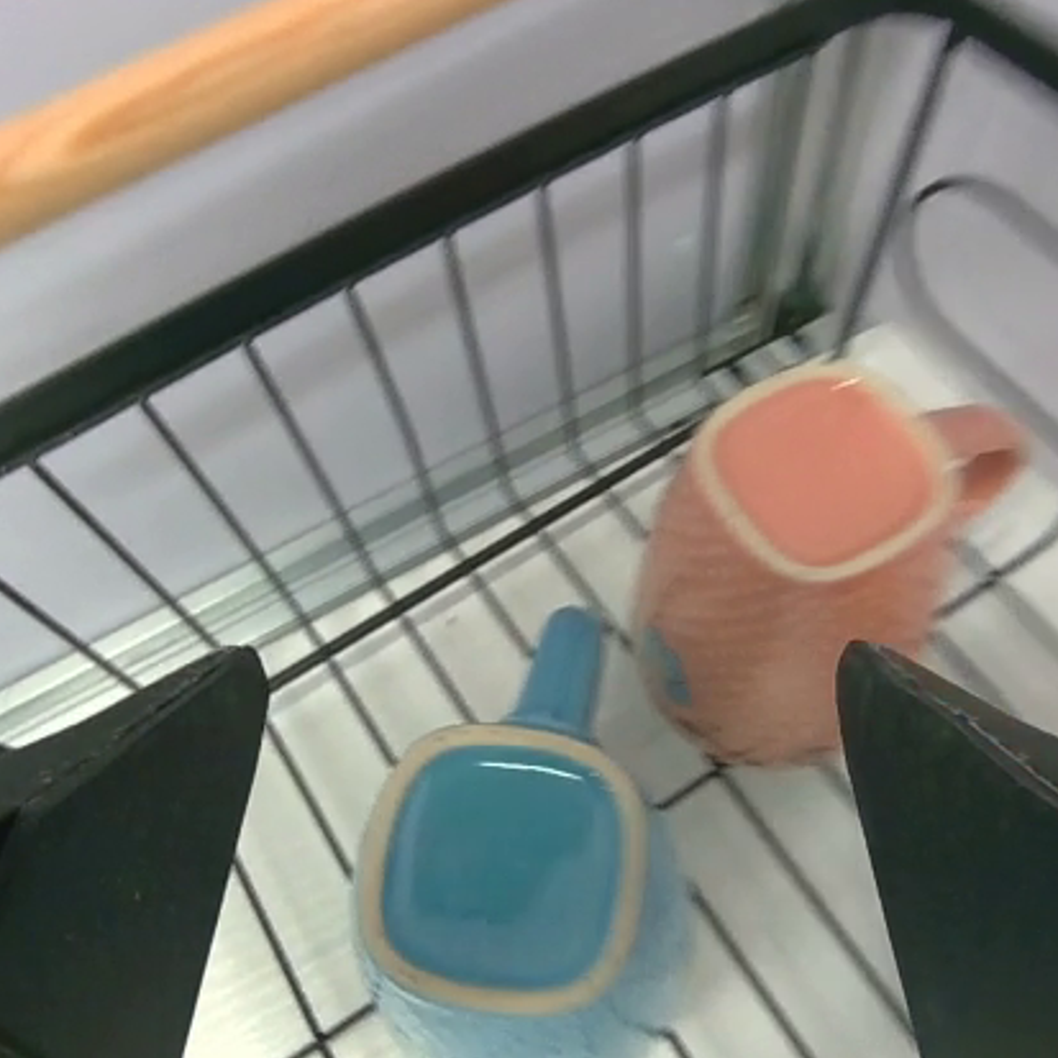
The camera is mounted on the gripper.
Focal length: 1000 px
Would you mind estimating how wide the salmon mug located at (815,503) is?
Maybe 6.5 cm.
How long would a straight line from the salmon mug located at (815,503) to the cup located at (523,918) be?
Just about 10.2 cm.
